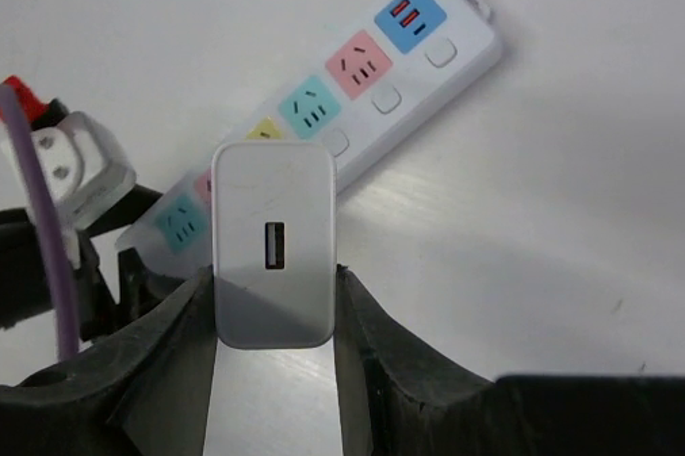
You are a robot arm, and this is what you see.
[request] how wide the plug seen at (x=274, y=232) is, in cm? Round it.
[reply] 3 cm
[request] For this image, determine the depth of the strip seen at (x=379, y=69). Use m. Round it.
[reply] The depth is 0.34 m.
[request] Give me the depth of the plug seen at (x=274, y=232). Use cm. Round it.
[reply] Roughly 14 cm.
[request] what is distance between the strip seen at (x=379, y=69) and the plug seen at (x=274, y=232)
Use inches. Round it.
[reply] My estimate is 9 in.
